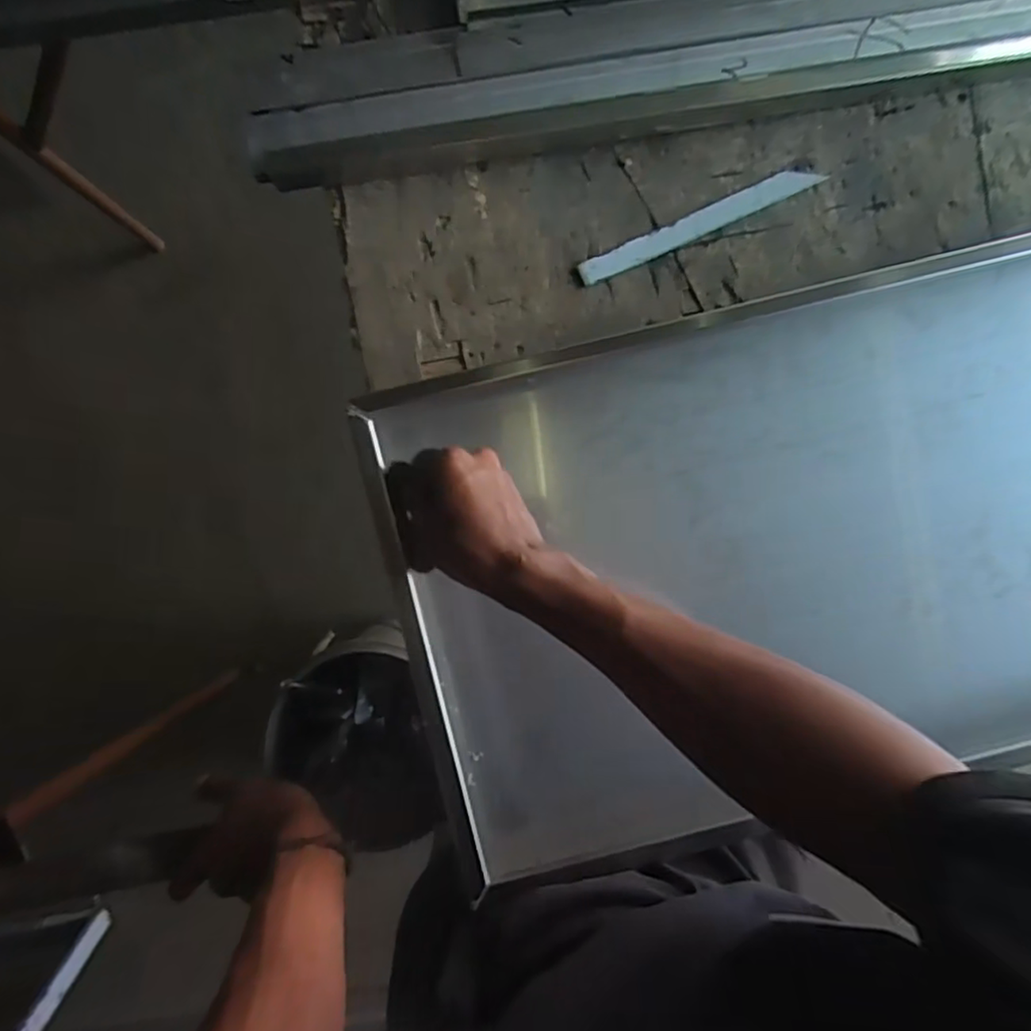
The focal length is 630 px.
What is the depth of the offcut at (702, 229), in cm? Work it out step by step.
Edges: (579, 279), (814, 173)
Real size ≈ 21.6 cm
Size in pixels = √((814 − 579)² + (279 − 173)²) = 258 px
Distance = focal length × real size ÷ size in pixels = 630 × 21.6 ÷ 258 = 52.7 cm
